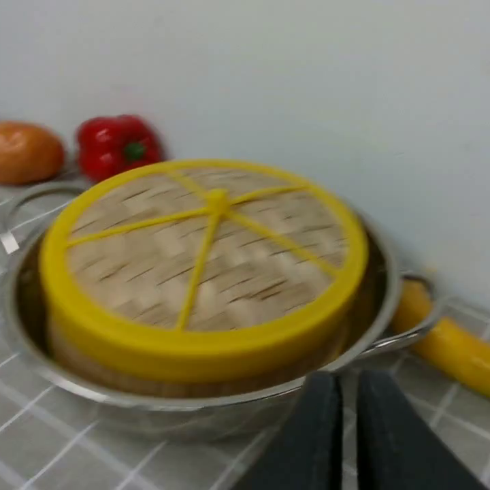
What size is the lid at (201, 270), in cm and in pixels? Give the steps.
Actual size ≈ 21.4 cm
Endpoints: (42, 279), (366, 262)
Size in pixels = √((366 - 42)² + (279 - 262)²) = 324 px
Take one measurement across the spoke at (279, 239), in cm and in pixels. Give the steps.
Actual size ≈ 8.7 cm
Endpoints: (228, 211), (337, 272)
Size in pixels = √((337 - 228)² + (272 - 211)²) = 125 px
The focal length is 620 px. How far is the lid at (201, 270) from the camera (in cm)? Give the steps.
Distance = focal length · actual size / size in pixels = 620 · 21.4 / 324 = 41.0 cm
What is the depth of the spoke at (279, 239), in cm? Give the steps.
Distance = focal length · actual size / size in pixels = 620 · 8.7 / 125 = 43.2 cm
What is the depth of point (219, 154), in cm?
63.5
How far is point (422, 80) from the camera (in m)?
0.503
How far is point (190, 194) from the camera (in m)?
0.454
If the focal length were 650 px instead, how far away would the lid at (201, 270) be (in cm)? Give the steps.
Distance = focal length · actual size / size in pixels = 650 · 21.4 / 324 = 42.9 cm
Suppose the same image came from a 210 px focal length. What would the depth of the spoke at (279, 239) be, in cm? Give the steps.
Distance = focal length · actual size / size in pixels = 210 · 8.7 / 125 = 14.6 cm
